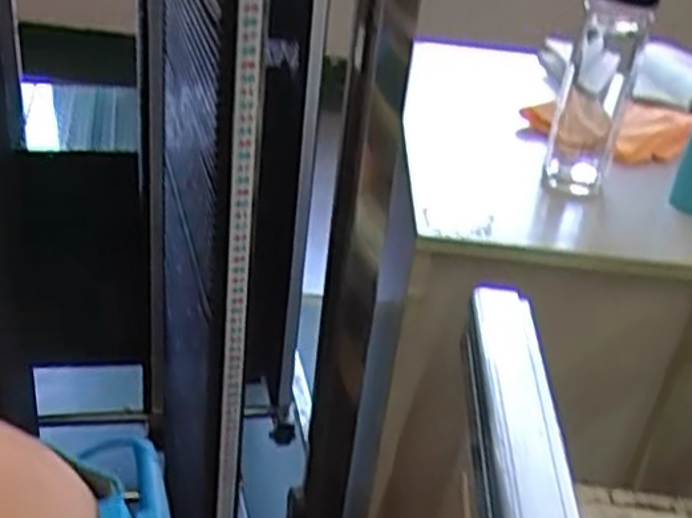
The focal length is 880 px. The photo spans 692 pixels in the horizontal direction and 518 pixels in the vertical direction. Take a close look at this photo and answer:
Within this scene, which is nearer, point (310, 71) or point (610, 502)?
point (610, 502)

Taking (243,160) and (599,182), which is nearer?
(243,160)

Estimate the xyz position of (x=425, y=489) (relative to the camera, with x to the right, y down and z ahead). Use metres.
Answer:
(0.087, 0.251, 0.955)

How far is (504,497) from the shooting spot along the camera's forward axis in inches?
21.69

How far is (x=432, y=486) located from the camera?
952 millimetres

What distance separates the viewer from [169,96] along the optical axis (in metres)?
0.966

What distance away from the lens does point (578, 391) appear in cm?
93.1

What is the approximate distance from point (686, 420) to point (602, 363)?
0.122 metres

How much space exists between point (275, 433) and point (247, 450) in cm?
6.1

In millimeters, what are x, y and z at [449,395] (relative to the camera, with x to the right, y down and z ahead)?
(106, 140, 903)

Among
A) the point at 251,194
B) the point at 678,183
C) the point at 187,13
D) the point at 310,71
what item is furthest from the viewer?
the point at 310,71

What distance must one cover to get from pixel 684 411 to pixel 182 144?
0.592 metres

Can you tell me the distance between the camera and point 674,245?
92.4cm

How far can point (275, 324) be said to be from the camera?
1.348 m

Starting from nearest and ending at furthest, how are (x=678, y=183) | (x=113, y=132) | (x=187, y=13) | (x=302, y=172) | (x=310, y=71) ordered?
(x=187, y=13)
(x=678, y=183)
(x=310, y=71)
(x=302, y=172)
(x=113, y=132)

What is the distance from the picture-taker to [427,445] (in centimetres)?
93.2

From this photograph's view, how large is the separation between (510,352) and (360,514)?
0.398 m

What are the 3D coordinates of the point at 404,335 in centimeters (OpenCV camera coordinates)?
(5.7, 7.5, 86.4)

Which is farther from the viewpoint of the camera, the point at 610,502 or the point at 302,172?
the point at 302,172

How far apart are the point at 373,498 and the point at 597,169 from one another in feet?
1.415

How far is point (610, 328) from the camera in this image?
896 millimetres

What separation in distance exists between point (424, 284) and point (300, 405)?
634 millimetres

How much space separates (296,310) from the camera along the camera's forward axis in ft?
4.335
